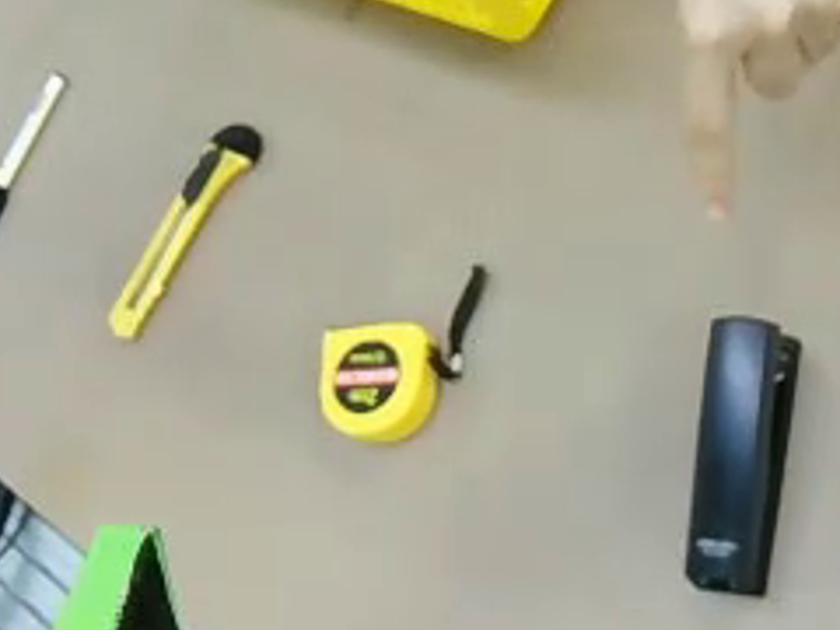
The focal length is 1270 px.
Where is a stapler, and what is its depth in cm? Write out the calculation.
Position in the image: (743, 453)
Edge pixels: (724, 594), (758, 320)
Span in the image = sqrt((758 - 724)^2 + (594 - 320)^2) = 276 px
Physical span ≈ 11.7 cm
Depth = focal length * physical span / span in the image = 1270 * 11.7 / 276 = 53.8 cm
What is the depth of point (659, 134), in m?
0.648
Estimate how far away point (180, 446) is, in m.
0.670
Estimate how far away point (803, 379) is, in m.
0.562
